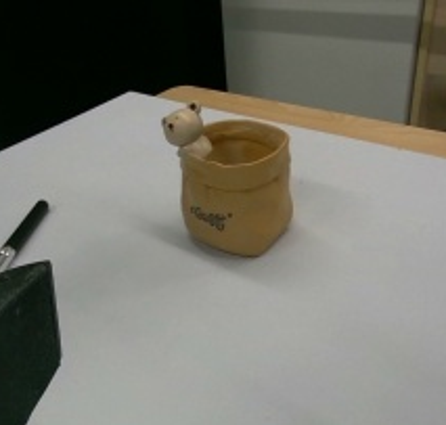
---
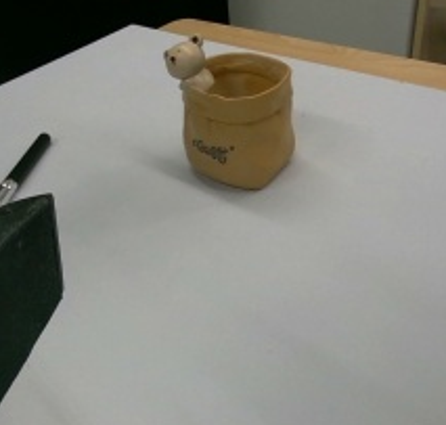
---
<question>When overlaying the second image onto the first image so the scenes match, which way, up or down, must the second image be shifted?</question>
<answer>down</answer>
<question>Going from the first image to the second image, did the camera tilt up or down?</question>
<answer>down</answer>
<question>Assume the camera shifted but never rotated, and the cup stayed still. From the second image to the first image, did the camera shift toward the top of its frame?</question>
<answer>yes</answer>
